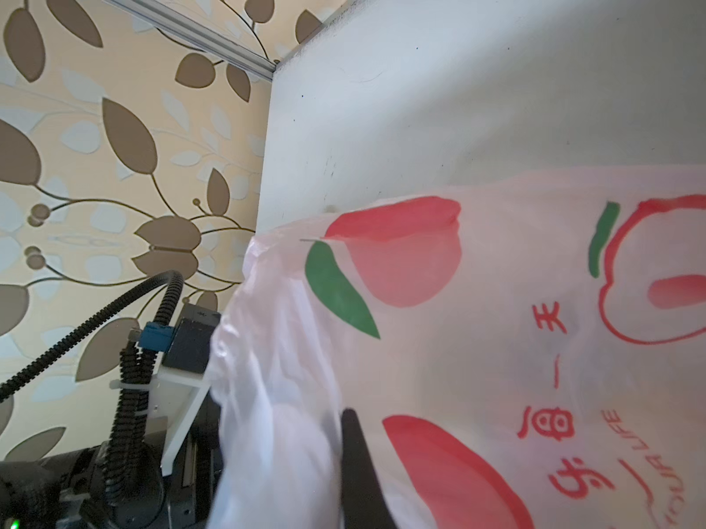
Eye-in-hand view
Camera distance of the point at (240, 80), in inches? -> 30.5 in
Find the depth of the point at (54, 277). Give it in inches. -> 22.7 in
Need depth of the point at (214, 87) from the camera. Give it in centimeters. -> 73.3 cm
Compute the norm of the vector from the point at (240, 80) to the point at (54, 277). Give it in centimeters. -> 61.6 cm
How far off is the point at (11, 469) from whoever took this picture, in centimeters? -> 14.2 cm
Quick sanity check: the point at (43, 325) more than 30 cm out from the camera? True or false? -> true
